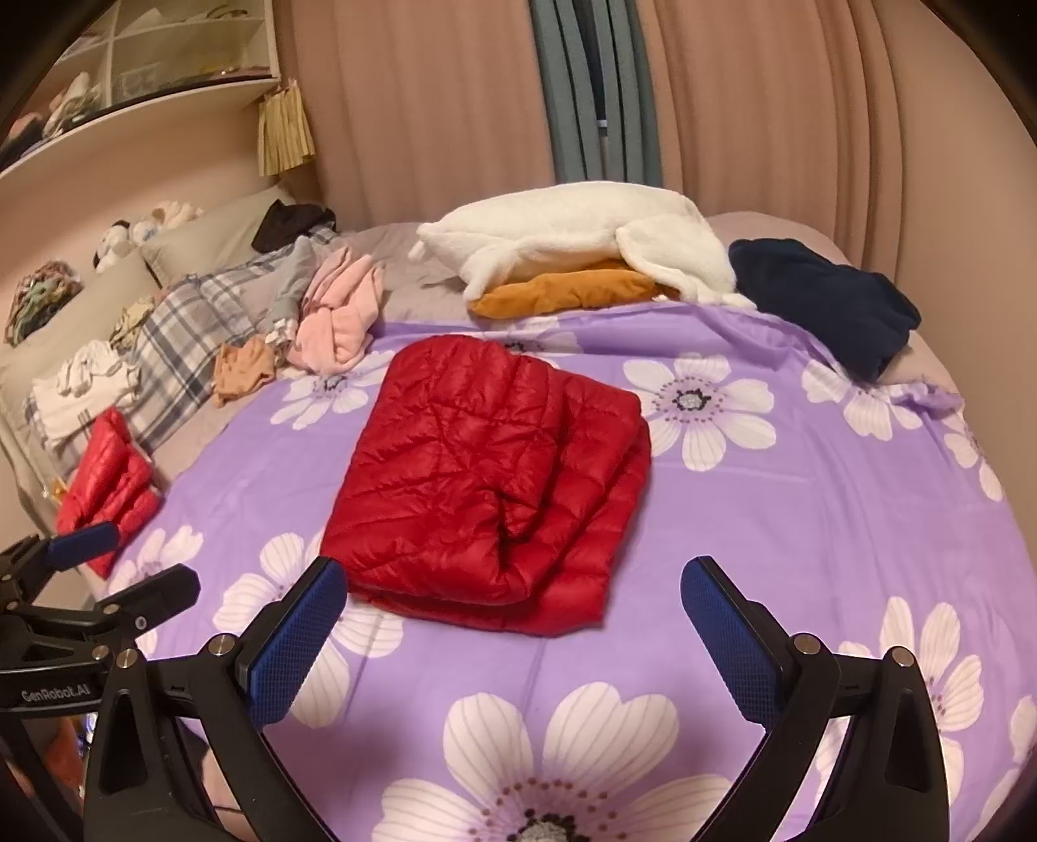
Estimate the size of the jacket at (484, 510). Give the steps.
Physical size ≈ 22.4 cm
Edge pixels: (447, 622), (535, 358)
Size in pixels = √((535 - 447)² + (622 - 358)²) = 278 px
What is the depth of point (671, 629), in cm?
27.3
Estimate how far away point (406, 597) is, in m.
0.295
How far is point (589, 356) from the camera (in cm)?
57.1
